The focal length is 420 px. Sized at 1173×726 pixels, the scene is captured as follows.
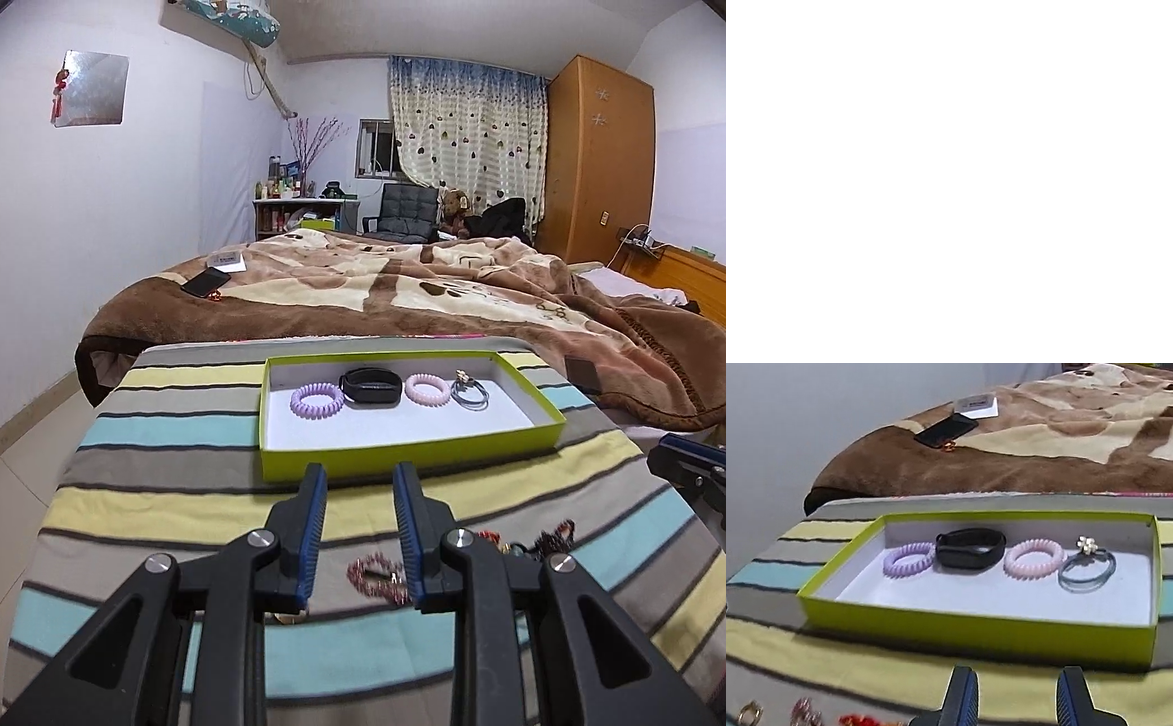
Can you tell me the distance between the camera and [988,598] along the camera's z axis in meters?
0.330

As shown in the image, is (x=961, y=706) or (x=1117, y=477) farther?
(x=1117, y=477)

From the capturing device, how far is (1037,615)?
299 mm

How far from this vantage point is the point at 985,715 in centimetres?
23.0

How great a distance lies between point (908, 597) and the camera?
35.5cm

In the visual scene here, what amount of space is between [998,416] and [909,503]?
0.621 meters

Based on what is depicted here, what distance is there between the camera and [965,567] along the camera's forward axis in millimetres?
375

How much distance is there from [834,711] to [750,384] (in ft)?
4.970

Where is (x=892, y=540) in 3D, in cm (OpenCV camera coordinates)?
(-6.1, -0.5, 45.3)

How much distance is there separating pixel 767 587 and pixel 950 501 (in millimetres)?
240

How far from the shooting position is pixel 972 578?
1.180 ft

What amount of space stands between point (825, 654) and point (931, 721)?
0.243m

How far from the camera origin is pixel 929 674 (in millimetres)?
272

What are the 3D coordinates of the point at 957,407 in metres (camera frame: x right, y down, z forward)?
(0.014, -0.375, 1.117)

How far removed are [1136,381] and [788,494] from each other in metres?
1.412

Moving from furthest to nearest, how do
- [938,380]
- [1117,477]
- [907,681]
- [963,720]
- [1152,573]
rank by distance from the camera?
[938,380], [1117,477], [1152,573], [907,681], [963,720]

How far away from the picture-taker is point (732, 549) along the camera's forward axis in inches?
59.53

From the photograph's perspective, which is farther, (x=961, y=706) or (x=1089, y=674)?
(x=1089, y=674)

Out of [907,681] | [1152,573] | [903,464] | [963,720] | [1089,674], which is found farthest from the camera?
[903,464]

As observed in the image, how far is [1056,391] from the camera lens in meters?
1.186

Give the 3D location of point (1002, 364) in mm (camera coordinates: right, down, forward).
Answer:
(270, -1018, 2213)

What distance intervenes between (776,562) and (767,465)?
1.213 meters
